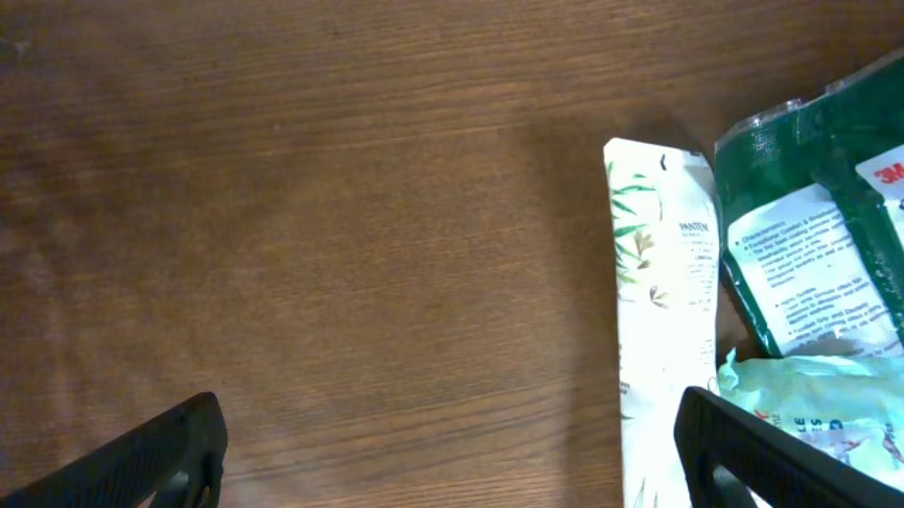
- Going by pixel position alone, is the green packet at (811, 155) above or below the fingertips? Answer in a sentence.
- The green packet at (811, 155) appears above the fingertips in the shot.
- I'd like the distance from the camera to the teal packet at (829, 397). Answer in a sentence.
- Looking through the camera, the teal packet at (829, 397) is about 200 millimetres away.
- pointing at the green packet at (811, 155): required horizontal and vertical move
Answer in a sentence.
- Getting the TCP in line with the green packet at (811, 155) takes 176 millimetres to the right and 18 millimetres up.
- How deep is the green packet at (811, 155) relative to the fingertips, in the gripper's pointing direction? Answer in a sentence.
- Measured along the approach axis, the fingertips are short of the green packet at (811, 155) by 150 millimetres.
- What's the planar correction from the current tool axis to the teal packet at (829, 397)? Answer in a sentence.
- It's 167 millimetres to the right and 72 millimetres down in the gripper's frame.
